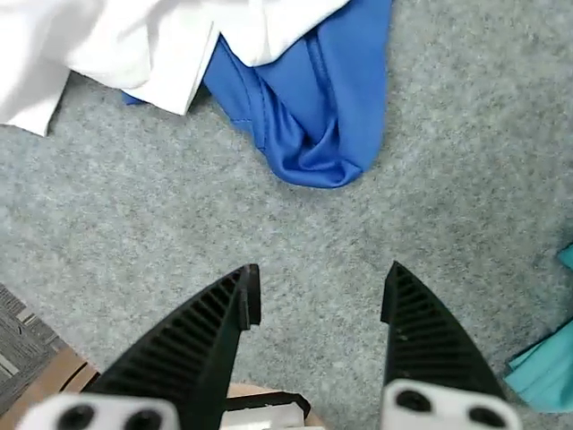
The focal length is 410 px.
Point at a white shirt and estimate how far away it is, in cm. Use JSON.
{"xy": [117, 37], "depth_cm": 20.7}
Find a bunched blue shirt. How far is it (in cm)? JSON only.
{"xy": [313, 99], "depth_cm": 20.4}
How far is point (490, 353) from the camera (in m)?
0.26
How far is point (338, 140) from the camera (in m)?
0.21
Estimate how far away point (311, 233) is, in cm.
23.4
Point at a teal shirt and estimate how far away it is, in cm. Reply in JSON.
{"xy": [546, 367], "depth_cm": 24.4}
